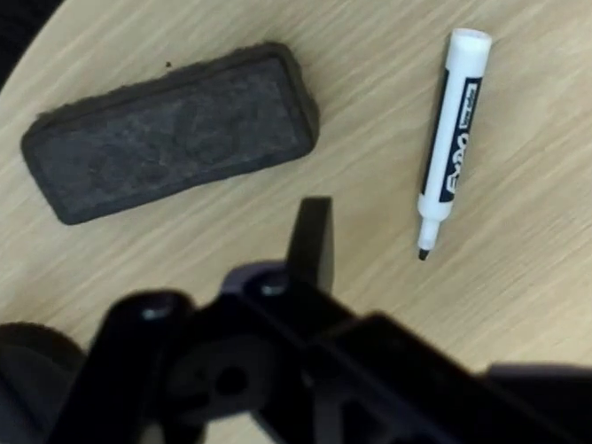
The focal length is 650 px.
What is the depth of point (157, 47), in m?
0.30
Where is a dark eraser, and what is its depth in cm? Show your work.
Pixel: (170, 133)
Opposite edges: (33, 178), (306, 91)
Size in the image = sqrt((306 - 33)^2 + (178 - 91)^2) = 287 px
Actual size: about 12.7 cm
Depth = focal length * actual size / size in the image = 650 * 12.7 / 287 = 28.8 cm
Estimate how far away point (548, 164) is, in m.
0.33
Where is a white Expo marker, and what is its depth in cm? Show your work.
Pixel: (451, 138)
Opposite edges: (430, 252), (472, 30)
Size in the image = sqrt((472 - 430)^2 + (252 - 30)^2) = 226 px
Actual size: about 11.3 cm
Depth = focal length * actual size / size in the image = 650 * 11.3 / 226 = 32.5 cm
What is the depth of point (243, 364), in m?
0.11
